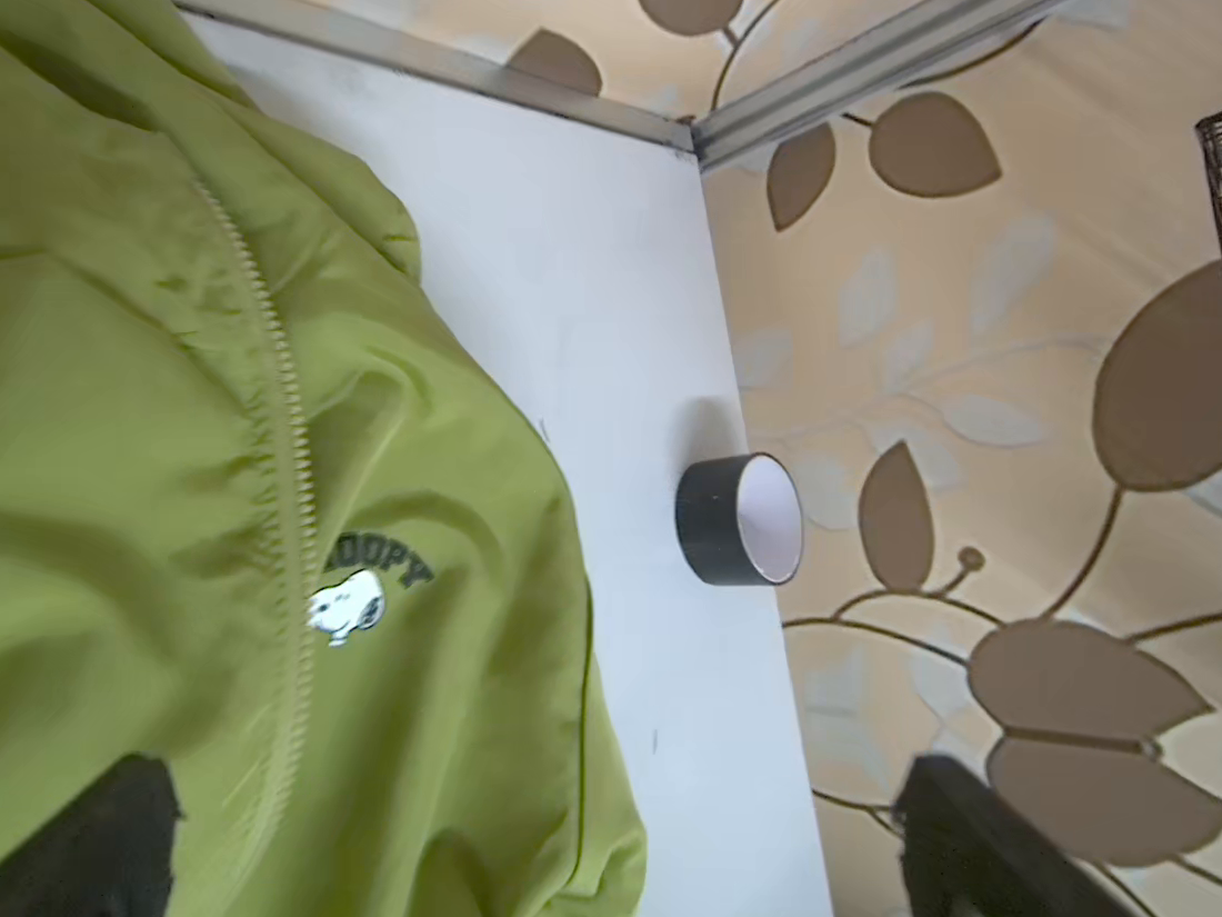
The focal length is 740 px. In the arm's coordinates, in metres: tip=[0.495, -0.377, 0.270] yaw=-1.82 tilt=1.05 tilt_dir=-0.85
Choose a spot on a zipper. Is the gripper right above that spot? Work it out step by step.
Zipper: at (293, 444)
Where the gripper would land: (123, 728)
Error right in the image: about 0.038 m
Error up in the image: about 0.080 m
Image right, in the arm's axes = (cos(yaw), sin(yaw)) = (cos(-1.82), sin(-1.82)) = (-0.247, -0.969)
Image up, in the arm's axes = (-sin(yaw), cos(yaw)) = (0.969, -0.247)
Move = error right * image right + error up * image up = 0.038 * (-0.247, -0.969) + 0.080 * (0.969, -0.247) = (0.068, -0.057) m
Goal = tip + move = (0.495, -0.377) + (0.068, -0.057) = (0.563, -0.434) m
Length of the move = sqrt(0.068^2 + (-0.057)^2) = 0.089 m
Lined up (within 0.02 m)? 0.089 >= 0.02, so no
